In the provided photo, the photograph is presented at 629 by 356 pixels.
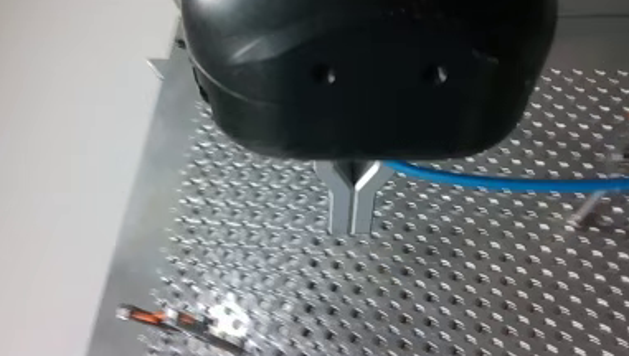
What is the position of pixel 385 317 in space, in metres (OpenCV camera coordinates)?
(0.059, 0.117, 0.418)

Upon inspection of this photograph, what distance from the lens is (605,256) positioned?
1.351 ft

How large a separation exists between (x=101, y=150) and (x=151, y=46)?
141 mm

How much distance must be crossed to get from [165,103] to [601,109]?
17.06 inches

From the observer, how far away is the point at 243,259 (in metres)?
0.456

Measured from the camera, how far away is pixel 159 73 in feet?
1.867

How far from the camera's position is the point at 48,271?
48.1 cm

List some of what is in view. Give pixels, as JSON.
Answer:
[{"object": "cable", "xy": [520, 180]}]

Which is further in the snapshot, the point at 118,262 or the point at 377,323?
the point at 118,262

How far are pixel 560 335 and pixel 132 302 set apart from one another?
0.363m

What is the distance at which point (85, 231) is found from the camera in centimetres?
49.4

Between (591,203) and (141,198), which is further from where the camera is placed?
(141,198)

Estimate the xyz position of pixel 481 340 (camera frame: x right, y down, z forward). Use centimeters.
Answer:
(13.2, 12.9, 39.8)

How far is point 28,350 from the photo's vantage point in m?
0.450

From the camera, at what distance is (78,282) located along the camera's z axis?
18.54 inches

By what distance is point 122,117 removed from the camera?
548 mm

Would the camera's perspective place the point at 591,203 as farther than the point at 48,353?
No

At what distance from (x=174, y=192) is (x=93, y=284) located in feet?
0.372
